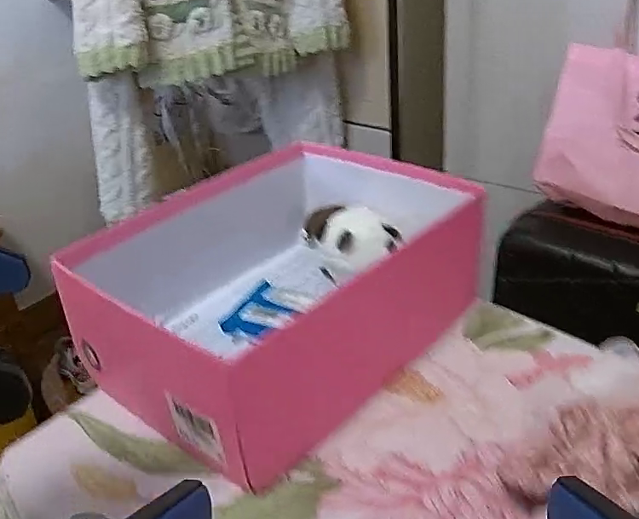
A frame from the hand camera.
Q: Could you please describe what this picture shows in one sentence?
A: An open box holding a small plush animal and a few other items sits on a floral-patterned cloth, with a bag on a dark case and a textured fabric hanging in the background.
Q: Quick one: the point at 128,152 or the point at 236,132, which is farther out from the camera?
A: the point at 236,132
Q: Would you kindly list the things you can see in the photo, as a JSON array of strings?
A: ["open box", "plush animal", "blue and white item", "floral cloth", "fluffy item", "bag", "black case", "hanging fabric with ruffled trim", "gripper tips"]
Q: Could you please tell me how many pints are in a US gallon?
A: Eight pints
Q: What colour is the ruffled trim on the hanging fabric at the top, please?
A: Light green
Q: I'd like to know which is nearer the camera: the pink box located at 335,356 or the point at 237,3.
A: the pink box located at 335,356
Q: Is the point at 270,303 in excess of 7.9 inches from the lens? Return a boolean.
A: true
